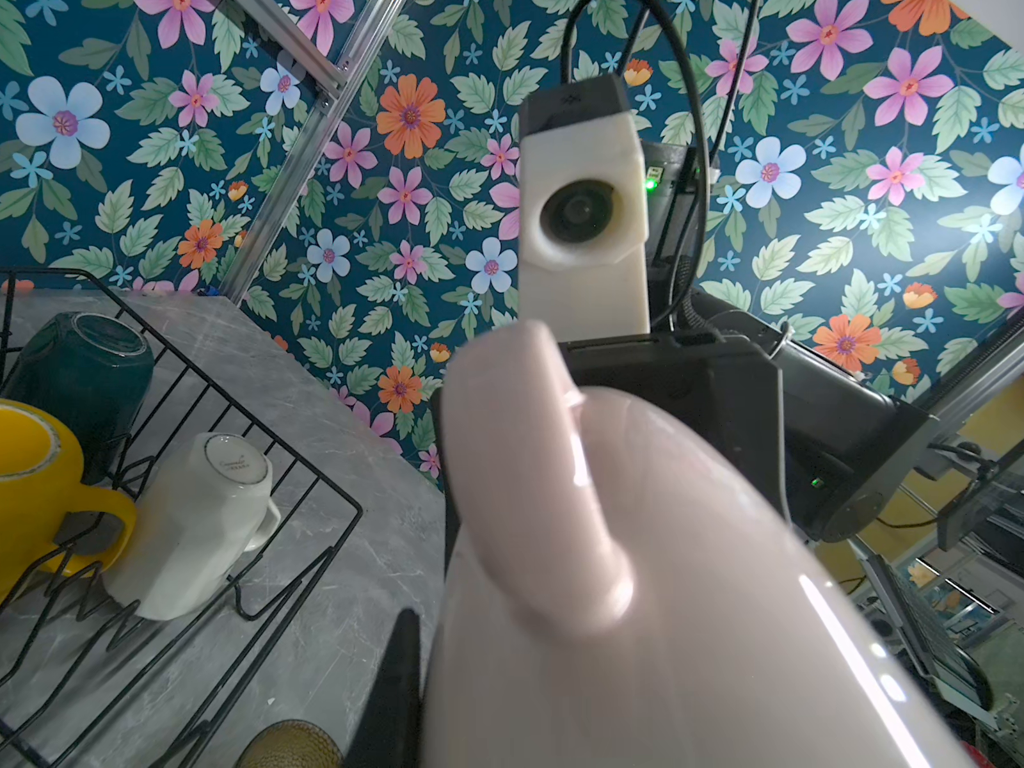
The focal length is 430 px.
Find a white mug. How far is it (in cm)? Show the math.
Position in the image: (206, 510)
Edges: (148, 487), (230, 567)
Apparent span = sqrt((230 - 148)^2 + (567 - 487)^2) = 115 px
Actual span ≈ 7.6 cm
Distance from the camera = focal length * actual span / apparent span = 430 * 7.6 / 115 = 28.4 cm
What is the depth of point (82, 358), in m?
0.291
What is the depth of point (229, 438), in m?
0.322
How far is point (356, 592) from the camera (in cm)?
48.3
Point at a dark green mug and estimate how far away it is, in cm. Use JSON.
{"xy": [82, 374], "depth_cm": 29.1}
